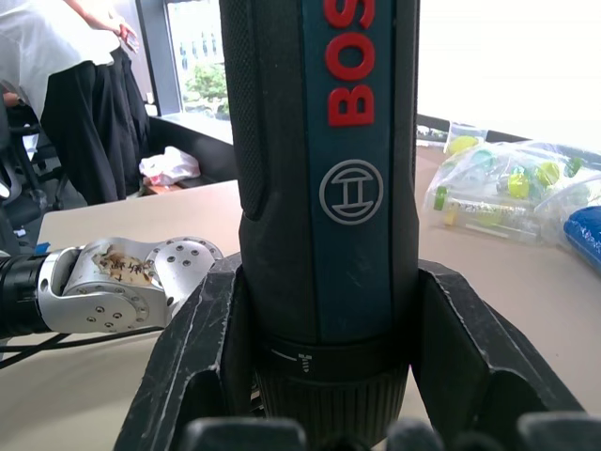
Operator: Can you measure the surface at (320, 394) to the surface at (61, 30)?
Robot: 139.8 centimeters.
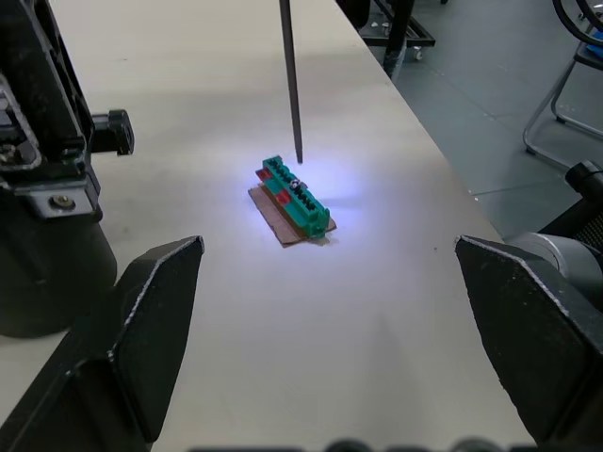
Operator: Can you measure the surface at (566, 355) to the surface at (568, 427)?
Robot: 1.3 centimeters.
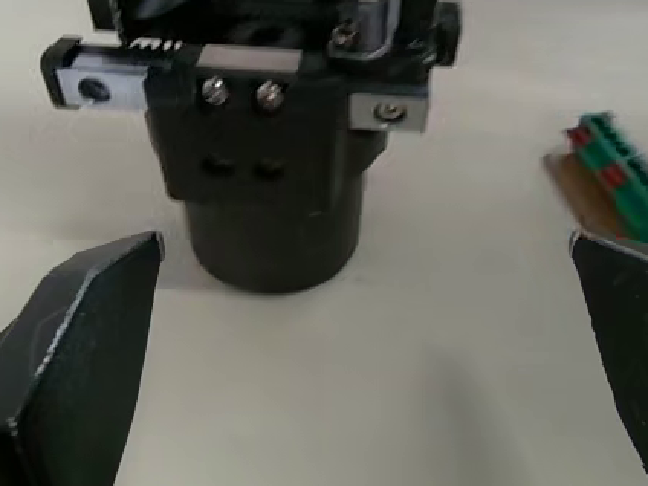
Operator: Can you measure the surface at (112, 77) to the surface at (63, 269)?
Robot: 4.7 centimeters.
